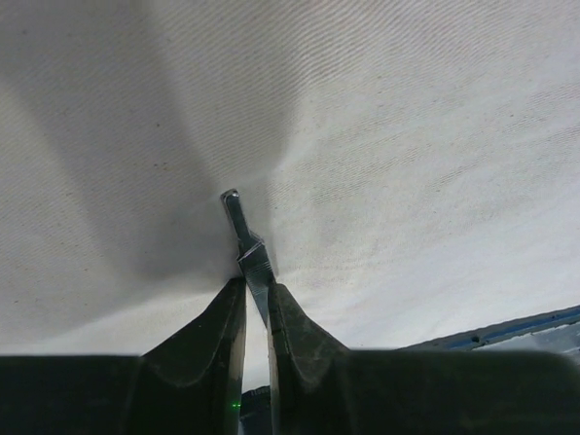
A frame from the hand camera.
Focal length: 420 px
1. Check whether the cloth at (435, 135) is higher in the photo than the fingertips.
Yes.
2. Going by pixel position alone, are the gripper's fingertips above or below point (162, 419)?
The gripper's fingertips appear above point (162, 419) in the shot.
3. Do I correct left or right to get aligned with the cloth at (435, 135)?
Right, no doubt.
